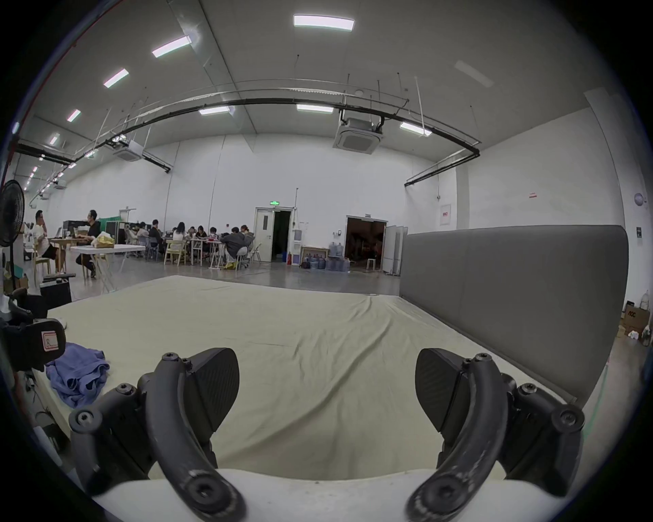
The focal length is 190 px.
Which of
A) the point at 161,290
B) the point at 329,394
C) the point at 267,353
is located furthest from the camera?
the point at 161,290

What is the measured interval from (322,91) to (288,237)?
16.711 ft

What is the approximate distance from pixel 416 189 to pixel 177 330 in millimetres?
8817

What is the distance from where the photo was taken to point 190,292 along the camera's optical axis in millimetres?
1005

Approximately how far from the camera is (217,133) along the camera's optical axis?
6128mm

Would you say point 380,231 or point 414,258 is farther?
point 380,231

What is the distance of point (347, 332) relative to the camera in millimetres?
771

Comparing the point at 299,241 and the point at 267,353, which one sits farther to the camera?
the point at 299,241

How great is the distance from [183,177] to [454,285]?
9.456 metres

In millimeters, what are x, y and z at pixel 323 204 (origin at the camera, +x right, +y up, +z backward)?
(-118, 2159, -7101)

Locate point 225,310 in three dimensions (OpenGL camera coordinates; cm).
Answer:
(-49.4, -24.2, -84.6)

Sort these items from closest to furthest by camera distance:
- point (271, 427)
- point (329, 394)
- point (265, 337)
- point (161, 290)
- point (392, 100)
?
point (271, 427) → point (329, 394) → point (265, 337) → point (161, 290) → point (392, 100)

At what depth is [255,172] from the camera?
6702mm

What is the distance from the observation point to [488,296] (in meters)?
0.598

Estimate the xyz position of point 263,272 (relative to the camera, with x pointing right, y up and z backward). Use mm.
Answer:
(-1740, -302, -5151)

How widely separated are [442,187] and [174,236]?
32.893 ft

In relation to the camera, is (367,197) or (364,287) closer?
(364,287)

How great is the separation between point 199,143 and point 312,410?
384.71 inches

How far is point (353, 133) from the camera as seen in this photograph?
3.536 metres

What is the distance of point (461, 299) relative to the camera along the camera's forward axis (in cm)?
77.2

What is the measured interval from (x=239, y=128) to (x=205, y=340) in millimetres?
6804

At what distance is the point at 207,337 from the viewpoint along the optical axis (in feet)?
1.870

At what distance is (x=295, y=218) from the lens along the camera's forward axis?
7.037 metres
